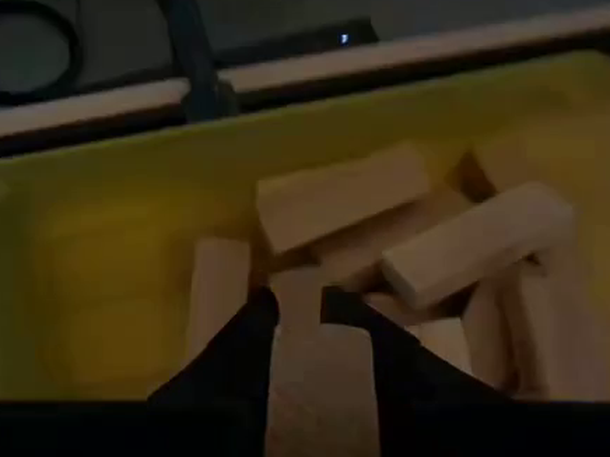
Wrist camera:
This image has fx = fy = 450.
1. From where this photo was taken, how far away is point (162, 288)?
Around 19.8cm.
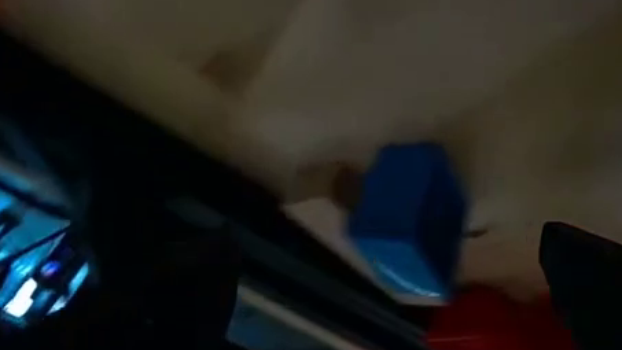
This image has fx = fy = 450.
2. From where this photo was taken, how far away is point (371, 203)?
Around 12.1cm.
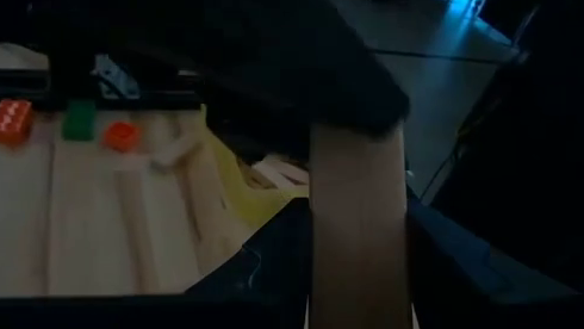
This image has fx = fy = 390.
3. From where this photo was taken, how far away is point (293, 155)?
Around 13.7cm.
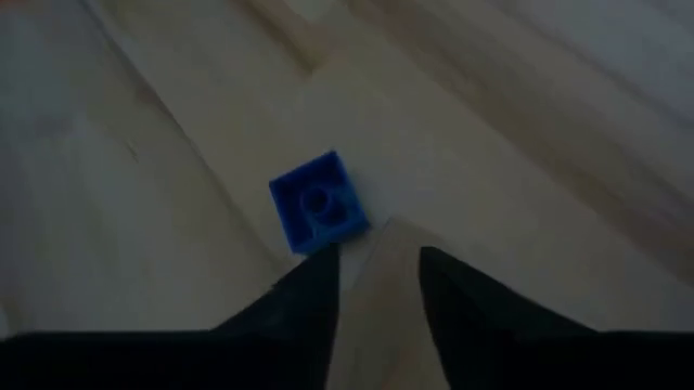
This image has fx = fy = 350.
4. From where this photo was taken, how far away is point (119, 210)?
Around 19.4cm.
